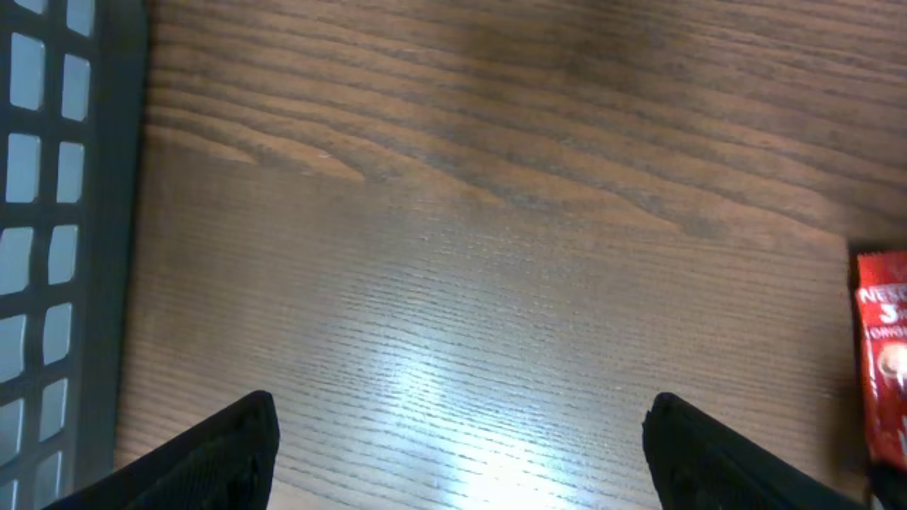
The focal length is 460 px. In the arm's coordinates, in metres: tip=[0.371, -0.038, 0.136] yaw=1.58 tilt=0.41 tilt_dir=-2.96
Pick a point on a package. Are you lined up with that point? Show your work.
Package: pixel (880, 267)
Spot straight below the gripper: (475, 305)
Gap right in the image ≈ 0.193 m
Gap up in the image ≈ 0.024 m
Image right, in the arm's axes = (cos(yaw), sin(yaw)) = (cos(1.58), sin(1.58)) = (-0.009, 1.000)
Image up, in the arm's axes = (-sin(yaw), cos(yaw)) = (-1.000, -0.009)
Move = gap right × image right + gap up × image up = 0.193 × (-0.009, 1.000) + 0.024 × (-1.000, -0.009) = (-0.026, 0.193) m
New position = tip + move = (0.371, -0.038) + (-0.026, 0.193) = (0.345, 0.155) m
Distance to move = √((-0.026)² + 0.193²) = 0.195 m
Lined up (within 0.02 m)? 0.195 ≥ 0.02, so no
